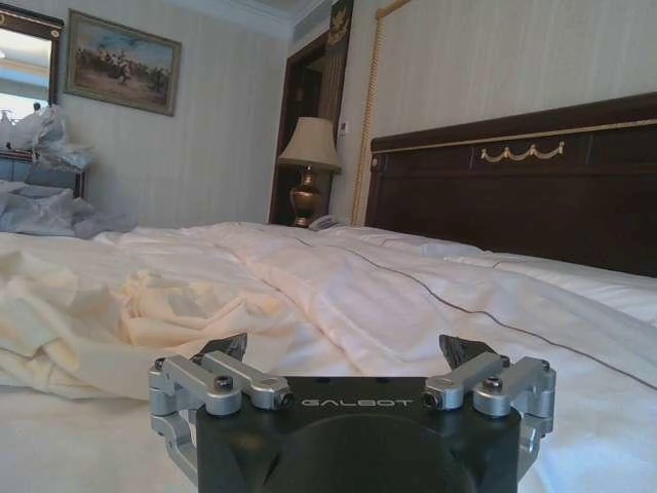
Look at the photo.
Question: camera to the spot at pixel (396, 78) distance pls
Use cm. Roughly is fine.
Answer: 225 cm

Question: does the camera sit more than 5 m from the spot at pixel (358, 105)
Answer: no

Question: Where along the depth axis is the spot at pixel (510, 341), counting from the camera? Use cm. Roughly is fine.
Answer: 41 cm

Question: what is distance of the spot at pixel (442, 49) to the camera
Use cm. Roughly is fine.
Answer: 194 cm

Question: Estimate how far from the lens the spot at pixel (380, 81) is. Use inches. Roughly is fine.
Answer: 94 in

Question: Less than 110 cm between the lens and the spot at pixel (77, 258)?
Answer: yes

